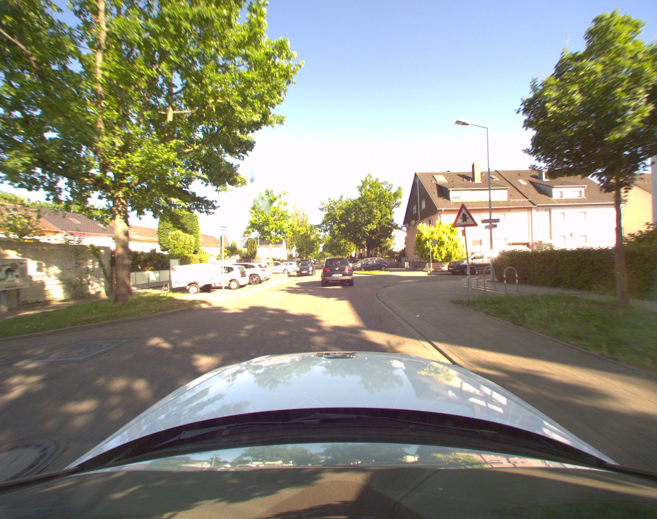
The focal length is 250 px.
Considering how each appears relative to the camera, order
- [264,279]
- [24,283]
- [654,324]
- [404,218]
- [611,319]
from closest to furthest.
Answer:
[654,324] < [611,319] < [24,283] < [264,279] < [404,218]

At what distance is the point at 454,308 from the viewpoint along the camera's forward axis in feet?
22.8

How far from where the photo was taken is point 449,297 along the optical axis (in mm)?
8388

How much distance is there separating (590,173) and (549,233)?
96.8ft

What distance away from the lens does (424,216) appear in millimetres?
31571

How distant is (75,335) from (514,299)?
1126 cm

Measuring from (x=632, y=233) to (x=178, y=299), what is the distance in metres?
16.8

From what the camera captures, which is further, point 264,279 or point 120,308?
point 264,279

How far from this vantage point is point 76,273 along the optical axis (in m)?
11.1

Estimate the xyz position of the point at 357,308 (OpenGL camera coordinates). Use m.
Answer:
(0.78, -1.57, -7.72)

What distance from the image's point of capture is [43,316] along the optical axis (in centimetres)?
705

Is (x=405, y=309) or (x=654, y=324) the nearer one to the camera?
(x=654, y=324)

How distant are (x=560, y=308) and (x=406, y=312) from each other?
3464mm

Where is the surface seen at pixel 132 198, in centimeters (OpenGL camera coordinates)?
(-770, 227, -943)

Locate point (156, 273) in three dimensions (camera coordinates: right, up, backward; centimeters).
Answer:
(-1130, -97, -1570)

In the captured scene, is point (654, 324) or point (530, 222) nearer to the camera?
point (654, 324)

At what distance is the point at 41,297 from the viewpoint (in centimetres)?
984

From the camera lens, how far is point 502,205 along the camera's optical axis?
27.8 meters

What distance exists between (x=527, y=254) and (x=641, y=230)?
3392 mm

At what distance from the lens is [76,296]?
1108cm

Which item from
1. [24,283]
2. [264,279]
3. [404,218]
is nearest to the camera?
[24,283]

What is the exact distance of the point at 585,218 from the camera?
28579 mm

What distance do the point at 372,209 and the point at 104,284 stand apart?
26.1 m
